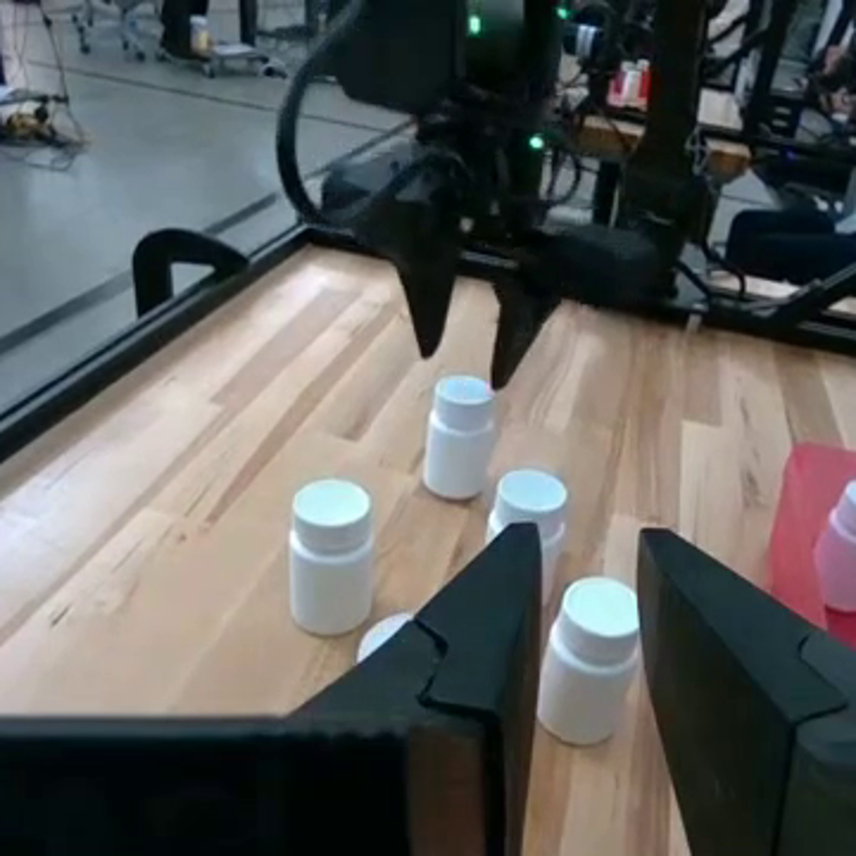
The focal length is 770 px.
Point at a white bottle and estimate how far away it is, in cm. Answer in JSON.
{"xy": [595, 633], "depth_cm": 31.5}
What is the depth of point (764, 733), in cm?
6.8
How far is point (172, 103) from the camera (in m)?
4.499
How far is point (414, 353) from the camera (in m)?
0.651
